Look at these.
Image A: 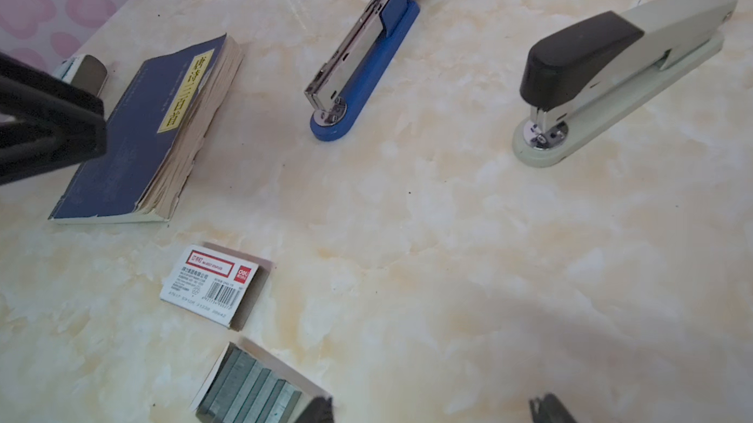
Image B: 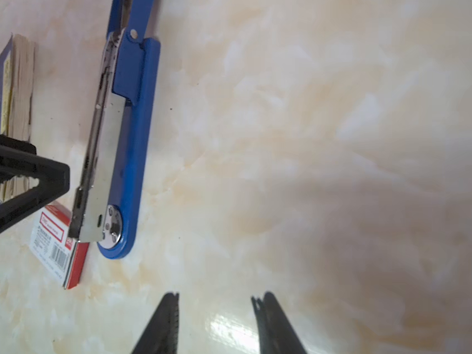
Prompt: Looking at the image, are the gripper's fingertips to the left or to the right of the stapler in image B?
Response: Right

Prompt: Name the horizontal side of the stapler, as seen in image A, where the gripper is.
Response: Left

